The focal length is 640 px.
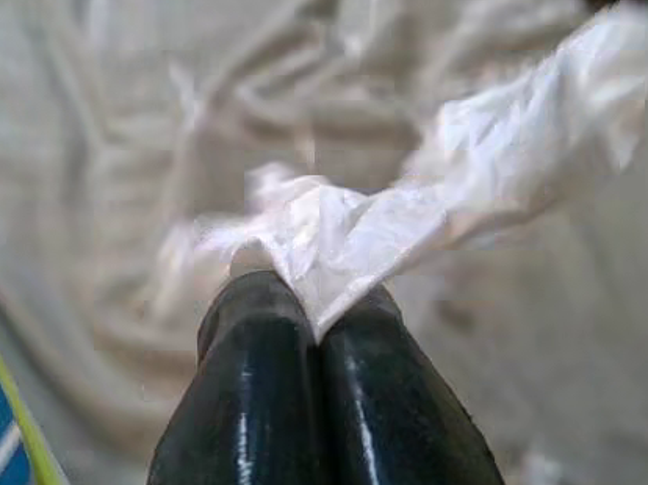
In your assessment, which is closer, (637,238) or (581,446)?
(581,446)

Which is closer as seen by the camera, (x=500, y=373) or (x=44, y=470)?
(x=44, y=470)

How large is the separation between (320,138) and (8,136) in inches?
5.19

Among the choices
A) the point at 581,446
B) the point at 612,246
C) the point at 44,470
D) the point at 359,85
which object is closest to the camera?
the point at 44,470

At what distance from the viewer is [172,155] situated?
0.26 meters

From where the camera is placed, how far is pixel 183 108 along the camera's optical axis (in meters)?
0.27

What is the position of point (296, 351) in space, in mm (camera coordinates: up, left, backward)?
(-12, 3, -68)

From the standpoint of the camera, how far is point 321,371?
0.229 feet

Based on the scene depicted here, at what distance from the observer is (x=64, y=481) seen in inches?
6.86

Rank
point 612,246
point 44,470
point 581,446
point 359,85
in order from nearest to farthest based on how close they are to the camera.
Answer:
1. point 44,470
2. point 581,446
3. point 612,246
4. point 359,85

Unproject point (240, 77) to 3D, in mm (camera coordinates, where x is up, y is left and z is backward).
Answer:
(74, 38, -282)

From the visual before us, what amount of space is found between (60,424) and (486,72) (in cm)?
22.9

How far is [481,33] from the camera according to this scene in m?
0.30

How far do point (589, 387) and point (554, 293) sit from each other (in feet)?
0.12

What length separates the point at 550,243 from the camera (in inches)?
9.41

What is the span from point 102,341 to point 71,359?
12 mm

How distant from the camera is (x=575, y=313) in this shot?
223 millimetres

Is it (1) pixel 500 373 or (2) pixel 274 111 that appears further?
(2) pixel 274 111

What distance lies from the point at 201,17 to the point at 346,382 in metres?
0.28

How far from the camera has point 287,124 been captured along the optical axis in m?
0.27

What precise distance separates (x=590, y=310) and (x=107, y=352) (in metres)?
0.17

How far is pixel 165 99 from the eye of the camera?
0.901ft

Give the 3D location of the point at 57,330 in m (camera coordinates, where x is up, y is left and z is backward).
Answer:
(-0.031, 0.092, -0.210)
